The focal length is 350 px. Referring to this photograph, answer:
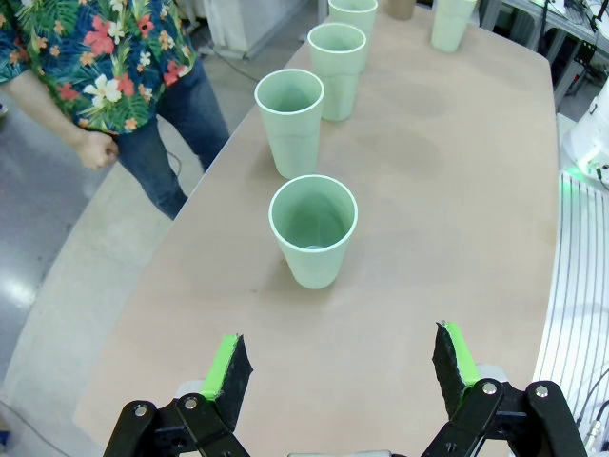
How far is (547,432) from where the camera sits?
2.53 inches

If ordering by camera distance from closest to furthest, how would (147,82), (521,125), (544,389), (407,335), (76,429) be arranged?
1. (544,389)
2. (407,335)
3. (521,125)
4. (147,82)
5. (76,429)

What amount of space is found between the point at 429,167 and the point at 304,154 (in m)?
0.22

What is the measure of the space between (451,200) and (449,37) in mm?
426

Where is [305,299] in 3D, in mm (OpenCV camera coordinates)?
(-3, 87, 465)

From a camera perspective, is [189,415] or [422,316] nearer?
[189,415]

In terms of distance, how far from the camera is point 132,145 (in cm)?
77.2

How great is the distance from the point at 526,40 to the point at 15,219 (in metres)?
3.52

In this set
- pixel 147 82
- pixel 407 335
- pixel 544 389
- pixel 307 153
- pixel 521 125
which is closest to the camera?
pixel 544 389

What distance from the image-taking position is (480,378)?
0.306 ft

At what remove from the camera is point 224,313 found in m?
0.46

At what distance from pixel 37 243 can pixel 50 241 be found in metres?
0.12

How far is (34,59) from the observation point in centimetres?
44.1

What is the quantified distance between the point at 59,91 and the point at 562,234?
1.14 m

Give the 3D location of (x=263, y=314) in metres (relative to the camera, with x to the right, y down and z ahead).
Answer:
(-0.061, 0.108, 0.457)

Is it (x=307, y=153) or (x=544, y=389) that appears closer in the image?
(x=544, y=389)

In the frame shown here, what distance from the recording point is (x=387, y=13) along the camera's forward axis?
30.14 inches

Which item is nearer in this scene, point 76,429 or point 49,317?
point 76,429

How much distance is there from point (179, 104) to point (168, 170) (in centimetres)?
22.1

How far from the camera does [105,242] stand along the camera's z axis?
1.52m

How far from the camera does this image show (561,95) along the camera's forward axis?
149.2 centimetres

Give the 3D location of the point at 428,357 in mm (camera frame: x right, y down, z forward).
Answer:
(162, 164, 425)

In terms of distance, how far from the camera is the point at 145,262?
4.832 feet
